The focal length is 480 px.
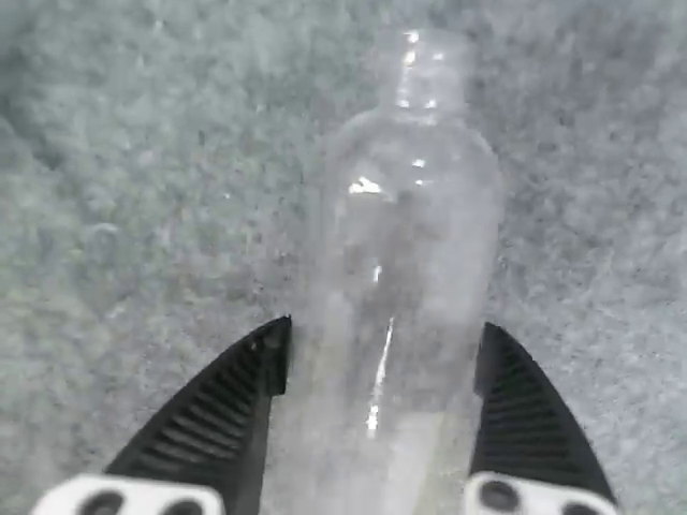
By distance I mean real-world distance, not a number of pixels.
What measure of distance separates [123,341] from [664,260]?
15.9 cm

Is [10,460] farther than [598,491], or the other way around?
[10,460]

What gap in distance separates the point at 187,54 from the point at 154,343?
7.8 centimetres

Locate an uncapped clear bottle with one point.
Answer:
(408, 247)

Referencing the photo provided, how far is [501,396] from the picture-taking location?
0.10 metres

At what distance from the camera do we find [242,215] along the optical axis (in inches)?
5.05

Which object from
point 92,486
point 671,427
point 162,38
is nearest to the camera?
point 92,486

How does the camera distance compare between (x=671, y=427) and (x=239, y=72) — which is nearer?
(x=239, y=72)

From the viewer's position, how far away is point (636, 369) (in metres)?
0.16

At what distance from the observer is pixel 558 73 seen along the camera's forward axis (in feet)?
0.41

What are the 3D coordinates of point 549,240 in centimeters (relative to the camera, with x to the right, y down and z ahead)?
(5.6, -0.5, 13.9)

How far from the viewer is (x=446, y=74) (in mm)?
121

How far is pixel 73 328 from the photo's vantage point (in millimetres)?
133

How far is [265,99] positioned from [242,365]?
0.211 feet

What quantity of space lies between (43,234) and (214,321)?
4.8 centimetres

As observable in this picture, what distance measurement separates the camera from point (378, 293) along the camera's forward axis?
128 mm

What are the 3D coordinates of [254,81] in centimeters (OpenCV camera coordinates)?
(-2.4, -4.3, 11.8)

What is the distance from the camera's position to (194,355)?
13.9 centimetres
